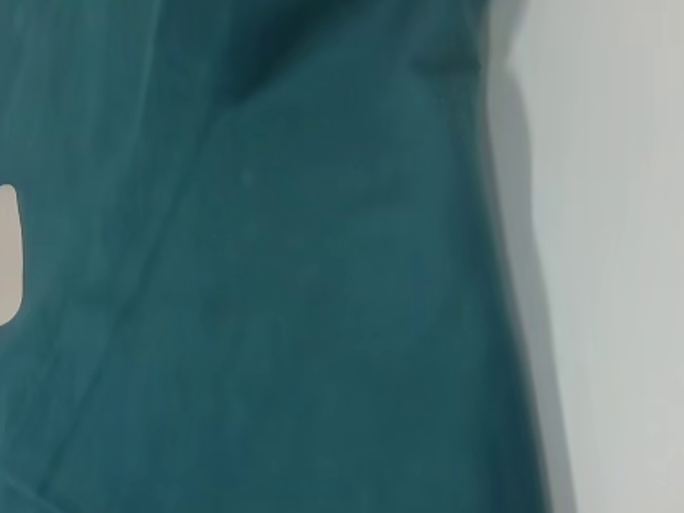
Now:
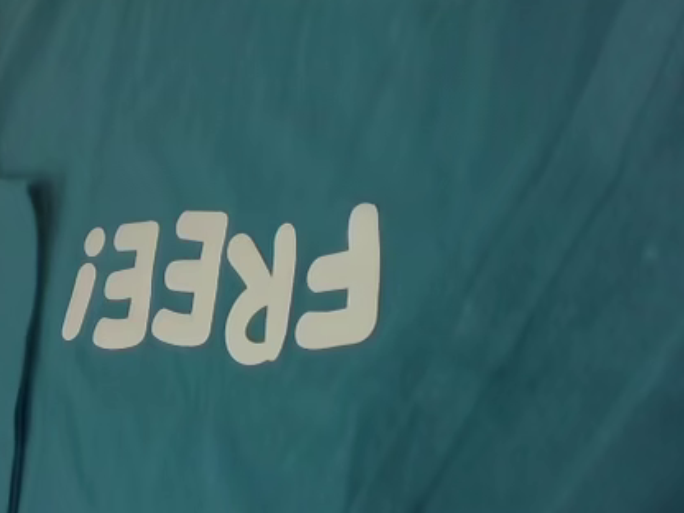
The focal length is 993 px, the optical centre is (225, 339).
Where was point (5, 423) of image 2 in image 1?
out of view
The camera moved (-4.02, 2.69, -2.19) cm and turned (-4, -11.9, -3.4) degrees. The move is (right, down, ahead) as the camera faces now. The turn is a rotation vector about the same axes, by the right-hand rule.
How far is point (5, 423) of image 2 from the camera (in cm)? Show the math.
Match in image 1: out of view, so can't triangulate
Depth ≈ 46.4 cm
